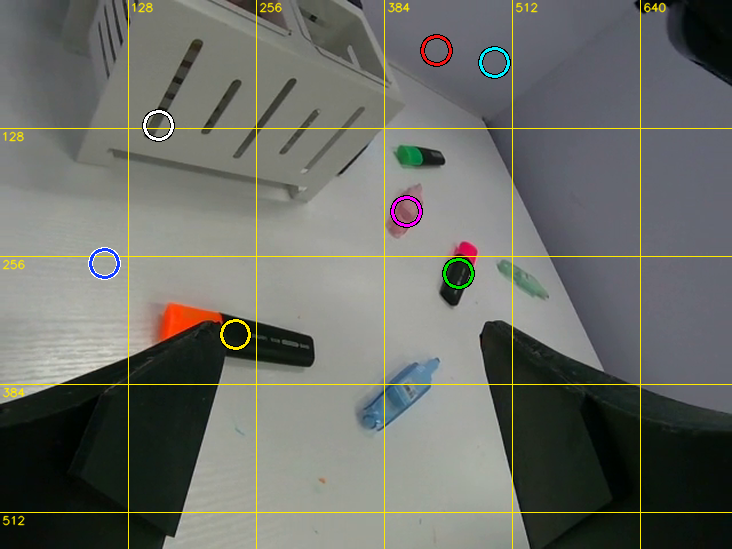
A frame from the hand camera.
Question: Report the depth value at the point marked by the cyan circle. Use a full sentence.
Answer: The z-distance from the camera to the point marked by the cyan circle is 818 mm.

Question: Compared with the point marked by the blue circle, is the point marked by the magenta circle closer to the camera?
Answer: Nope

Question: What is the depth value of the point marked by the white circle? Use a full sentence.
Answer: Along the camera's viewing axis, the point marked by the white circle is 278 mm out.

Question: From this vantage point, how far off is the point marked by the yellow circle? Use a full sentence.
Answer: The distance between the lens and the point marked by the yellow circle is 279 mm.

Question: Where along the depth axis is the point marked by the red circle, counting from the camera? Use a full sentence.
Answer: The point marked by the red circle is at a depth of 761 mm.

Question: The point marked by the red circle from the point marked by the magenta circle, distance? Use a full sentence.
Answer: In the real scene, the point marked by the red circle and the point marked by the magenta circle are separated by 414 mm, point to point.

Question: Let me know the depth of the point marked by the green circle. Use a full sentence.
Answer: The scene depth at the point marked by the green circle is 509 mm.

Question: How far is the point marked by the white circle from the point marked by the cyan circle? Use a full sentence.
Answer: From the point marked by the white circle to the point marked by the cyan circle it is 719 mm.

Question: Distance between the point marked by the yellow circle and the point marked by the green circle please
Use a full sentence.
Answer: The point marked by the yellow circle and the point marked by the green circle are 298 mm apart.

